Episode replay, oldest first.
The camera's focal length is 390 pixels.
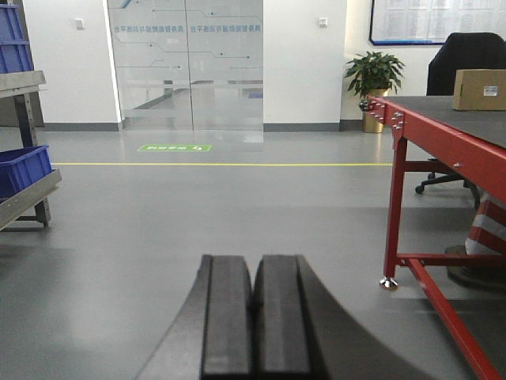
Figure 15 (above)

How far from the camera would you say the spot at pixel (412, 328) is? 4.8 feet
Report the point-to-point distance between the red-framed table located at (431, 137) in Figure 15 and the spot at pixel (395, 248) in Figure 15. 2.0 feet
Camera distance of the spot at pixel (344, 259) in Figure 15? 6.3 feet
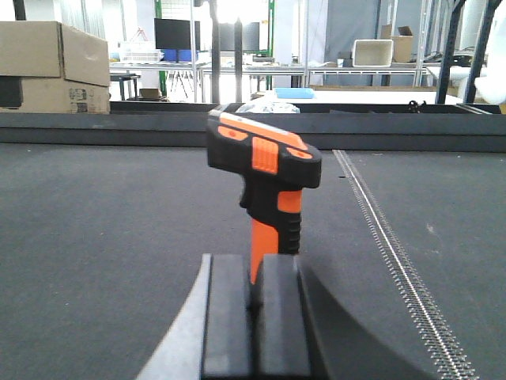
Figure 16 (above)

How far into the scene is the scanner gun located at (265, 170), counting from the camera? 1.0 feet
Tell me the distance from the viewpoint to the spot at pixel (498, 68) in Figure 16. 4.8 feet
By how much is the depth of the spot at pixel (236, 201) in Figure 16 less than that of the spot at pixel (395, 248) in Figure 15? 3.4 feet
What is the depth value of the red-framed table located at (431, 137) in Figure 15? 4.1 feet
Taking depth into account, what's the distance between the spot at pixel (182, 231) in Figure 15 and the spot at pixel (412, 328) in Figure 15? 4.2 feet
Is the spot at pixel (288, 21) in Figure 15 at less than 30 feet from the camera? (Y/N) Y
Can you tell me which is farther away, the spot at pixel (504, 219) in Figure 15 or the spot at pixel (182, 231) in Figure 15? the spot at pixel (182, 231) in Figure 15
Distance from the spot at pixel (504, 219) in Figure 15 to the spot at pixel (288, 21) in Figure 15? 11.0 feet
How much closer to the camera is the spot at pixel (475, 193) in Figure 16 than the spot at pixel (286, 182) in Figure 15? 7.6 feet
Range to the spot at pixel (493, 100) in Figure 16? 4.7 feet
